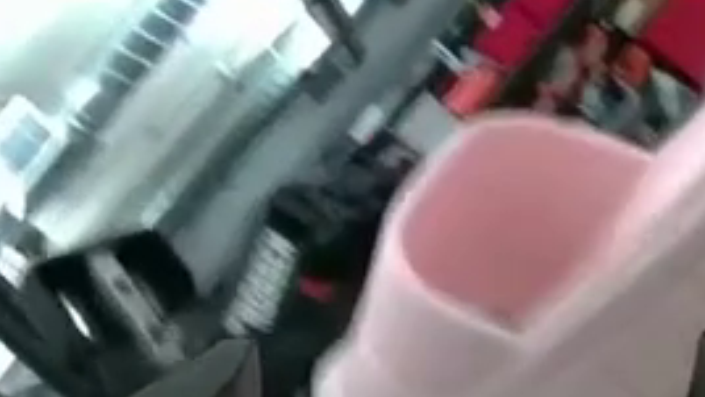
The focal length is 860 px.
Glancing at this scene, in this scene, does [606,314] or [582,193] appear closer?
[606,314]

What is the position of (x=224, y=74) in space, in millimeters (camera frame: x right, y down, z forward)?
(-727, -708, 4974)

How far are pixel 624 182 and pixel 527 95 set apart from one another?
212.6 cm

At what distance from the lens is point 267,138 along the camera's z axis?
192.03 inches

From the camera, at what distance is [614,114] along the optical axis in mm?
2190

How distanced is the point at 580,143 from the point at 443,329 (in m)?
0.077

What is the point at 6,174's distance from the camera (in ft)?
12.450

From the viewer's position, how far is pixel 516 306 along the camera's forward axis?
207 mm

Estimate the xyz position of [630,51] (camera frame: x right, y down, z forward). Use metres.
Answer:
(0.731, -0.386, 2.216)

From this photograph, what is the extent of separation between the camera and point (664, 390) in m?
0.156

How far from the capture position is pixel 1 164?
3780 mm

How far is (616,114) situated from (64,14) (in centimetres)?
246.1

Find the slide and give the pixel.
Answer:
(598, 251)

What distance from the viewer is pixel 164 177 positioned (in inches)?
195.87

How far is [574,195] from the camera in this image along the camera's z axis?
214 mm

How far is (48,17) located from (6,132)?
1.824 feet
